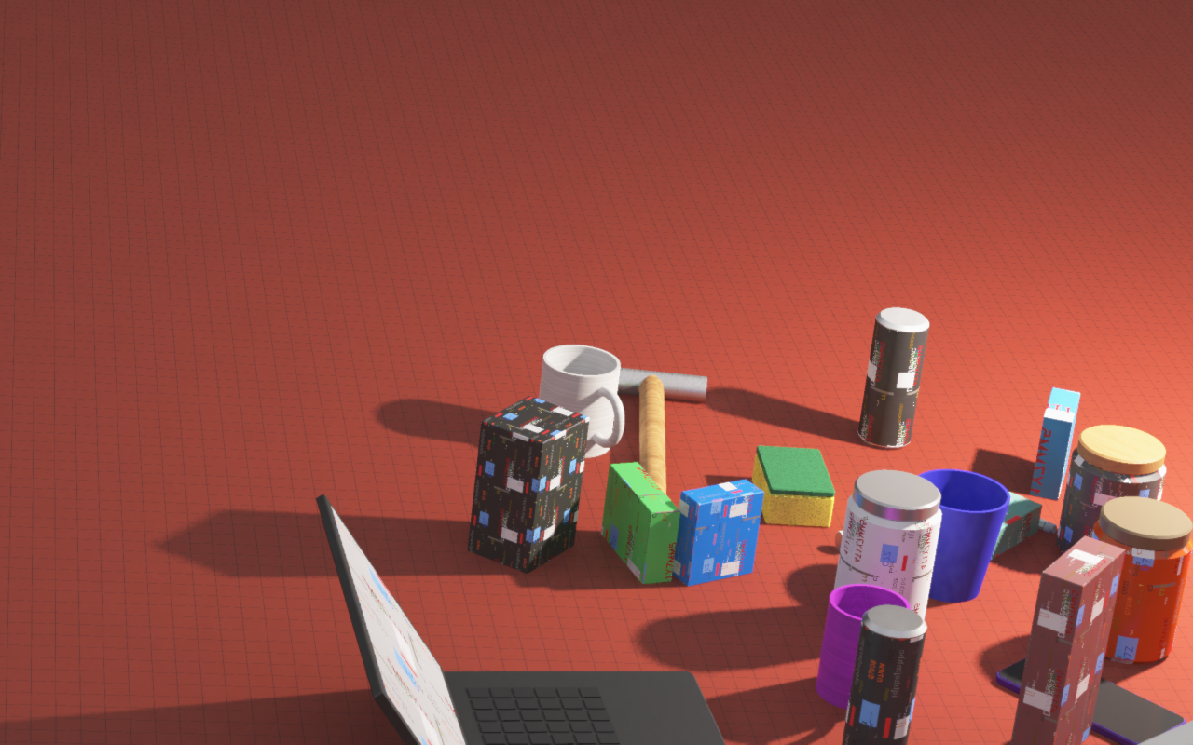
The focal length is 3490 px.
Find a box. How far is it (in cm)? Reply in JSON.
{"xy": [717, 532], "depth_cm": 313.6}
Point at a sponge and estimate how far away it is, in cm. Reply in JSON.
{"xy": [793, 486], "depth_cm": 327.1}
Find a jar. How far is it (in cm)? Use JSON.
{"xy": [1145, 575], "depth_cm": 305.8}
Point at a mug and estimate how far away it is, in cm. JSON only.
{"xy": [585, 391], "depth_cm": 333.8}
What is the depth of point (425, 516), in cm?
321.4
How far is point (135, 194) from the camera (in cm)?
386.8
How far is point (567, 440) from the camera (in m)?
3.12
